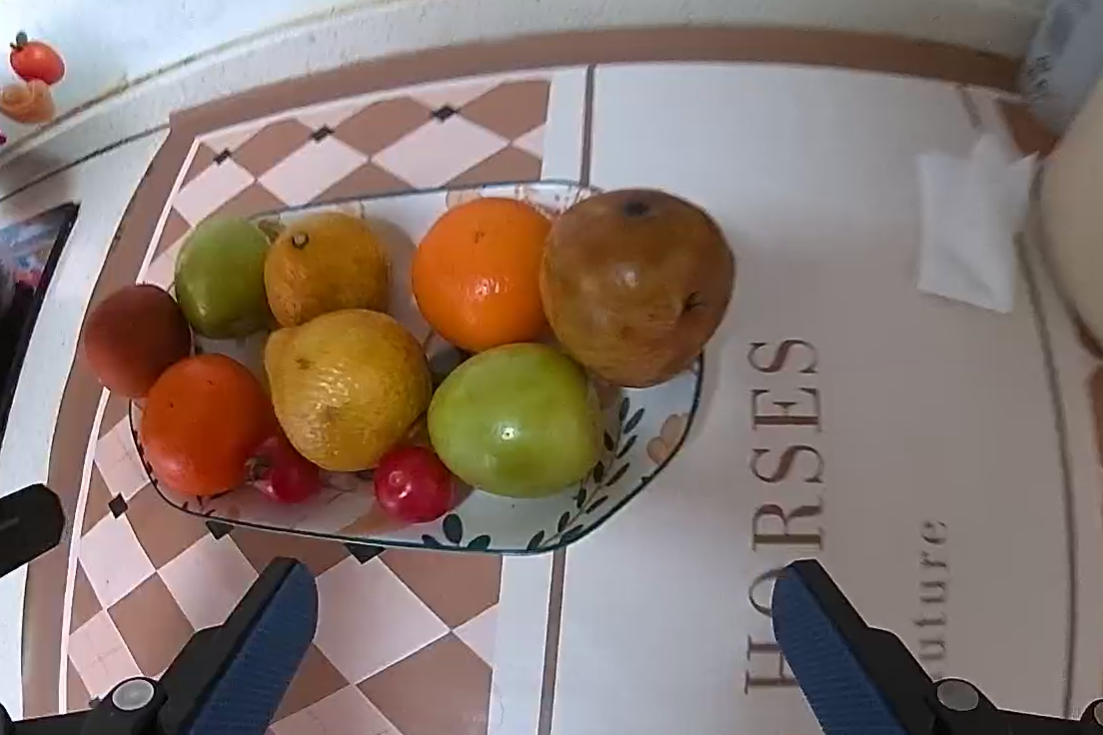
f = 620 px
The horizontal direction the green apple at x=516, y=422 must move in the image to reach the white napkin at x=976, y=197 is right.
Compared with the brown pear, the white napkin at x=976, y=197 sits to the right in the photo.
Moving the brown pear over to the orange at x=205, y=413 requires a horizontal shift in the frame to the left.
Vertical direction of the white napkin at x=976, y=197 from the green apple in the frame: up
